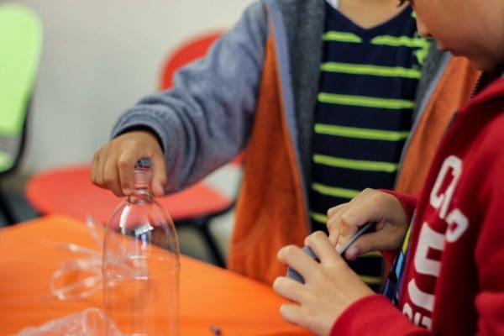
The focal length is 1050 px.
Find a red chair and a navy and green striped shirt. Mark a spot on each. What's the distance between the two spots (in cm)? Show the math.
Red chair: at (104, 202), depth ≈ 222.6 cm
Navy and green striped shirt: at (362, 110), depth ≈ 143.2 cm
Gap in the image plane ≈ 48.5 cm
Depth gap = 222.6 - 143.2 = 79.4 cm
Straight-line distance = √(gap in the image plane² + depth gap²) = √(48.5² + 79.4²) = 93.0 cm
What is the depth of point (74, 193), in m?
2.302
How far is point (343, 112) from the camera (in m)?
1.442
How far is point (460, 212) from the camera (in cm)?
91.8
